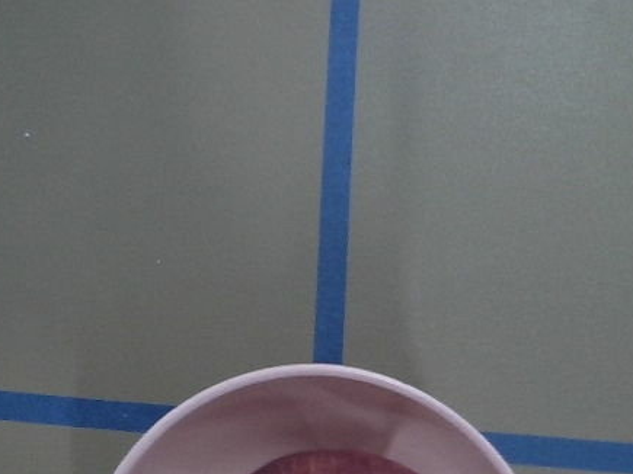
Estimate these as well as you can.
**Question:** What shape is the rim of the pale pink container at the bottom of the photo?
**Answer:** Round, like a circle

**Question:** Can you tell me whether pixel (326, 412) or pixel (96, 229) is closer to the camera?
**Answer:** Pixel (326, 412)

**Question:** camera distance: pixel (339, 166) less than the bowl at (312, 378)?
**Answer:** No

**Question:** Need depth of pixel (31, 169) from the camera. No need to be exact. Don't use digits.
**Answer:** Twenty-four centimetres

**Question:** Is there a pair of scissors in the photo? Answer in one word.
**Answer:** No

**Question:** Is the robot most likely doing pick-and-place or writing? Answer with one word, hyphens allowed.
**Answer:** Pick-and-place

